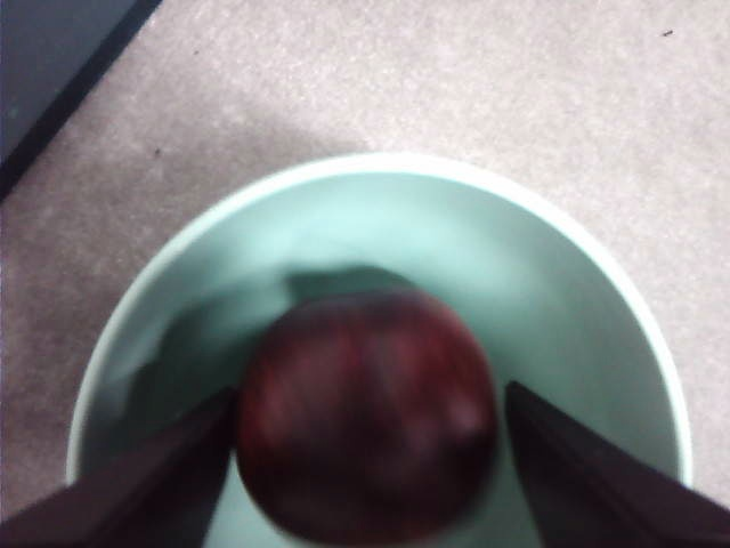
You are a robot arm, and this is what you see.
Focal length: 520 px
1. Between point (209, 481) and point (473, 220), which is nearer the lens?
point (209, 481)
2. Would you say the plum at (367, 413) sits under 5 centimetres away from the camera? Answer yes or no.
No.
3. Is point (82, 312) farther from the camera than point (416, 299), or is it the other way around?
point (82, 312)
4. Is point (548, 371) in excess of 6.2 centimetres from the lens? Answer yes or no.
Yes.
